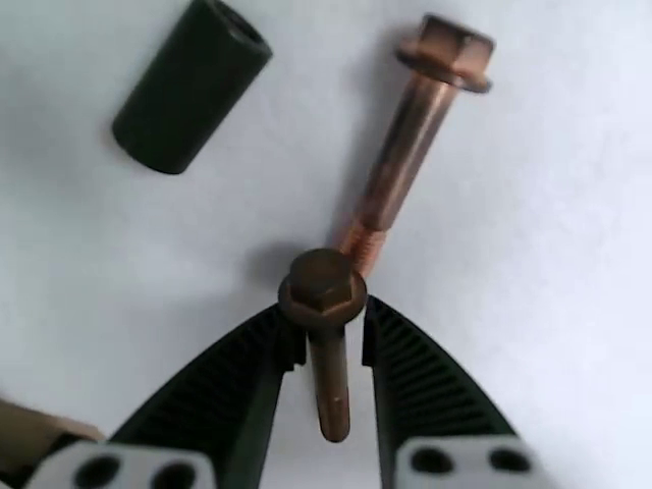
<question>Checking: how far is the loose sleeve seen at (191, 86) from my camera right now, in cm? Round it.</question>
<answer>The depth is 9 cm.</answer>
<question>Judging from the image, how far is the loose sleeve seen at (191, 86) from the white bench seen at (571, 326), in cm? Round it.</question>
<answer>They're about 12 cm apart.</answer>
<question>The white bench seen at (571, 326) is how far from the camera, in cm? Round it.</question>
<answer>Looks like 13 cm.</answer>
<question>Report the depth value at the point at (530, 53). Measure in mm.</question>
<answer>Depth: 101 mm.</answer>
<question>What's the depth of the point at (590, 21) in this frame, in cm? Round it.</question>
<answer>I'd estimate 10 cm.</answer>
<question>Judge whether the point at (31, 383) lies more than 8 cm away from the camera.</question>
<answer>yep</answer>
